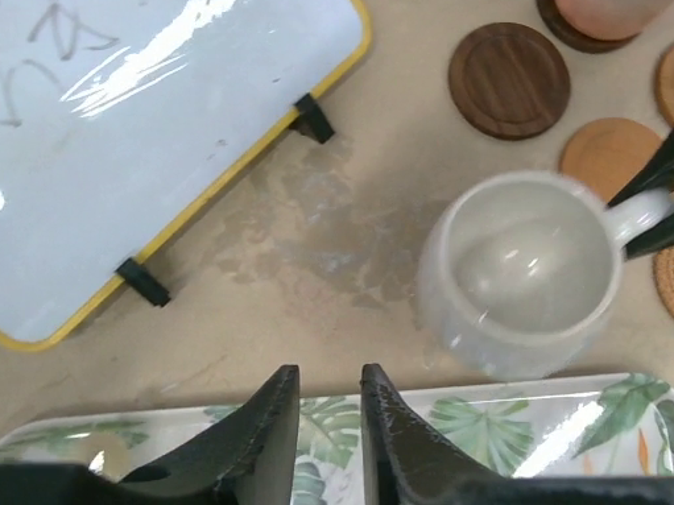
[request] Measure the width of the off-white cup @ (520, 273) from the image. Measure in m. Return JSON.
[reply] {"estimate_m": 0.08}
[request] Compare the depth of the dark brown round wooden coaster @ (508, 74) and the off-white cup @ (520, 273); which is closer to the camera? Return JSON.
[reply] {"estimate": "off-white cup"}
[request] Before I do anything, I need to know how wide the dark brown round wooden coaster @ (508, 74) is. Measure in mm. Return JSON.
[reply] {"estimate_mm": 88}
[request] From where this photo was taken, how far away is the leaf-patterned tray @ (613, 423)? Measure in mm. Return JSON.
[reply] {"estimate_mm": 340}
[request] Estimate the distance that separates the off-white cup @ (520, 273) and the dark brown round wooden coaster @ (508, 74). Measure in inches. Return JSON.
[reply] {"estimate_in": 7}
